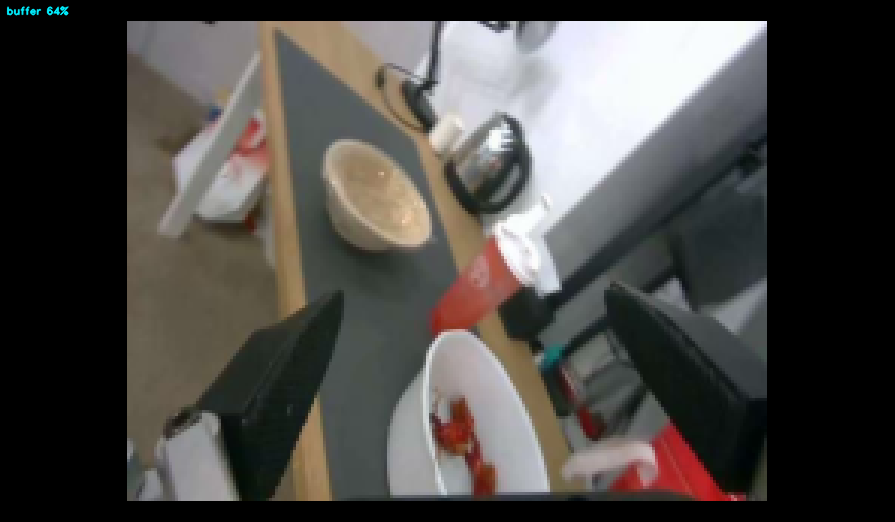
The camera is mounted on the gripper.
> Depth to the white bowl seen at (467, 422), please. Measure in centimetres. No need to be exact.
Around 48 cm.
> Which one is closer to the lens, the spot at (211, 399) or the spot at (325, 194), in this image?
Going with the spot at (211, 399).
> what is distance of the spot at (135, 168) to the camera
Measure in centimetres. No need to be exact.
Looks like 109 cm.
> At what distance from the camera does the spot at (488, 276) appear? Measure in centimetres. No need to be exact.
It's roughly 50 cm from the lens.
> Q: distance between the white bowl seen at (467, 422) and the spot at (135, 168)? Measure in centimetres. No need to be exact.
Somewhere around 133 cm.
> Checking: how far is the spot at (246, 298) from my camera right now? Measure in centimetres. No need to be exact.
Looks like 118 cm.
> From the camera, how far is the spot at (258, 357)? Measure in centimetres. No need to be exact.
The spot at (258, 357) sits about 8 cm away.
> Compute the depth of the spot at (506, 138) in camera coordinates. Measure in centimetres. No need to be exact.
About 92 cm.
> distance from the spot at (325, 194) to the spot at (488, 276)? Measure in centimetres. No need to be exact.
It comes to 27 cm.
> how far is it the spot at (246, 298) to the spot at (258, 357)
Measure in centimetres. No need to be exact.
I'd say 131 cm.
